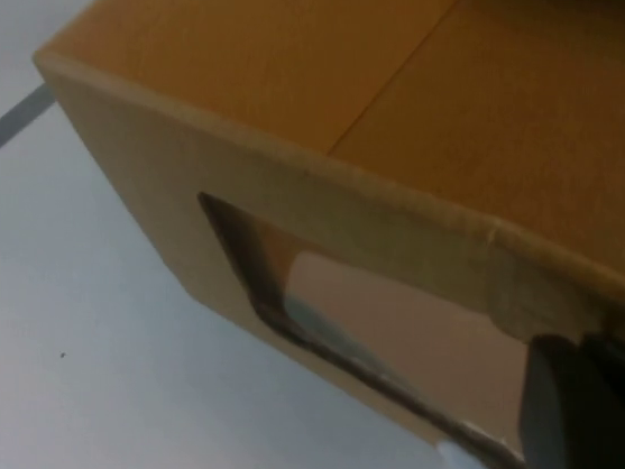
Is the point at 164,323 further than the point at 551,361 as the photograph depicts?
Yes

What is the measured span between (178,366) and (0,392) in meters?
0.105

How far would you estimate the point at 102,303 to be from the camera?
450mm

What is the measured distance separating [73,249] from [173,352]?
129 millimetres

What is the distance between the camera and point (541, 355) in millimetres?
104

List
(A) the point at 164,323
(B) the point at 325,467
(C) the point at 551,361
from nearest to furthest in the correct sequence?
1. (C) the point at 551,361
2. (B) the point at 325,467
3. (A) the point at 164,323

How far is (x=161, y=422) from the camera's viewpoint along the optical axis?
0.381 meters

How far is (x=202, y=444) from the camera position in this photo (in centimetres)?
36.8

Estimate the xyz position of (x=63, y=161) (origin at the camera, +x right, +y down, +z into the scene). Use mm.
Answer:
(-204, -60, 562)

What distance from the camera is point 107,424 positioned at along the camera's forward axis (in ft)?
1.250

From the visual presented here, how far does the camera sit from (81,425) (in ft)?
1.250

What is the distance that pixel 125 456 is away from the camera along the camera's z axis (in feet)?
1.195

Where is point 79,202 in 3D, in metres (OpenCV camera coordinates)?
(-0.179, -0.024, 0.524)

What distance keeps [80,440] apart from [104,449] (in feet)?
0.054

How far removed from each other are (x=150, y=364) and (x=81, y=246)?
127mm

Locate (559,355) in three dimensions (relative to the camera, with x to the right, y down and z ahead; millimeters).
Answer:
(35, 17, 97)

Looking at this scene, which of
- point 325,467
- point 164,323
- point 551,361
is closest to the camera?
point 551,361

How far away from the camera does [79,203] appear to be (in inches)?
20.58

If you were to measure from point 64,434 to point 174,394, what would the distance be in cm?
6.3

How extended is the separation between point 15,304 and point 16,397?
79 mm

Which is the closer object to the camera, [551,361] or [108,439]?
[551,361]

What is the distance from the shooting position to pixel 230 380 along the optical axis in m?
0.396
